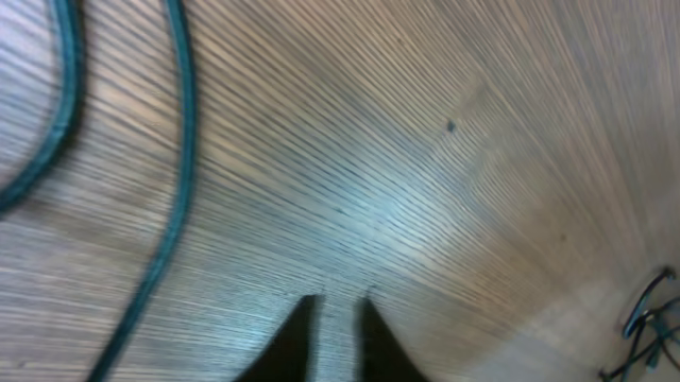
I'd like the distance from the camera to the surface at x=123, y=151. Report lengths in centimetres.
10.5 cm or so.
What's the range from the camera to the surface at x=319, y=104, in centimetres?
12.8 cm from the camera.
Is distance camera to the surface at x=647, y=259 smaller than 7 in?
No
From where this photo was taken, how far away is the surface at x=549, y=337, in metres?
About 0.352 m.
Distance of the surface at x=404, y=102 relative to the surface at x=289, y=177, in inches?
It's about 2.3 in.
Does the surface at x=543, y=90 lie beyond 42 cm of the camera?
No
